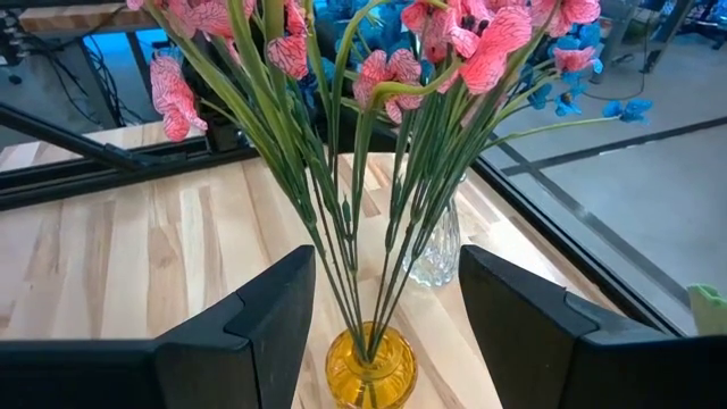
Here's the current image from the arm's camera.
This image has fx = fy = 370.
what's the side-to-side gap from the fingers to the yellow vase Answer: 3 mm left.
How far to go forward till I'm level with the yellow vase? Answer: 110 mm.
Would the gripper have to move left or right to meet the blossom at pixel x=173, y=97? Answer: Left.
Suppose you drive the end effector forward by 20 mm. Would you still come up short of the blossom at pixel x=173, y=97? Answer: Yes.
